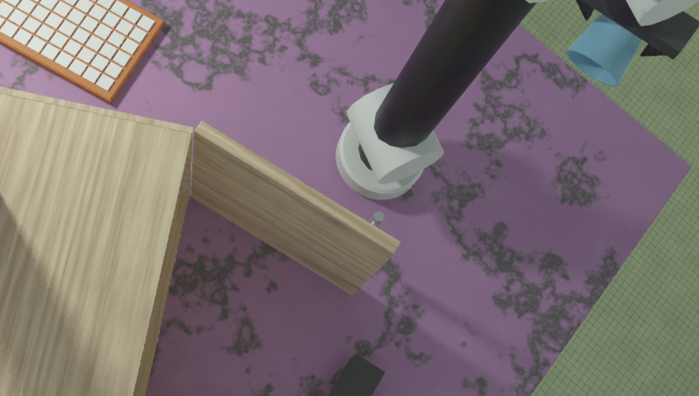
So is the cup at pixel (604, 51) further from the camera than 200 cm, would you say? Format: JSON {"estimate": false}
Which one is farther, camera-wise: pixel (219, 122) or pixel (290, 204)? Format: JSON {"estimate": "pixel (219, 122)"}
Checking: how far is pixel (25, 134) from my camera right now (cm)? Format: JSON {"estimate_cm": 85.5}
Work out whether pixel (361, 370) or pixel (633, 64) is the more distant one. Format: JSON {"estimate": "pixel (633, 64)"}
